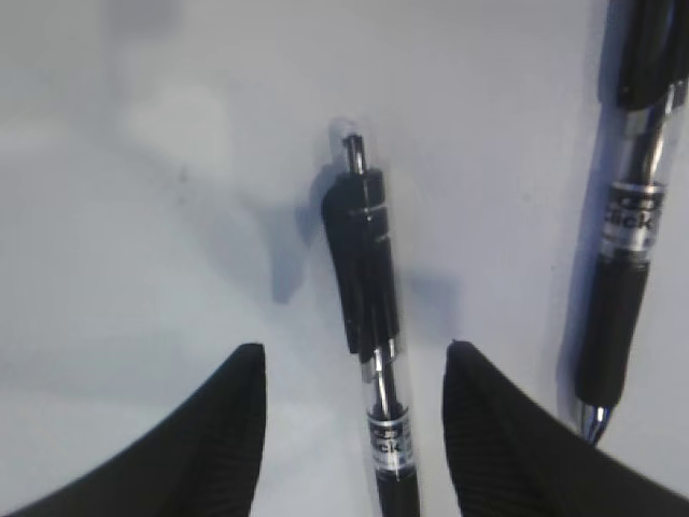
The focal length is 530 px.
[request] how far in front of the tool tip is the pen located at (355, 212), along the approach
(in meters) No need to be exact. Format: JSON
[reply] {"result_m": 0.02}
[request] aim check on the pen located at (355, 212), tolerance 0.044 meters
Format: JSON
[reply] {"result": true}
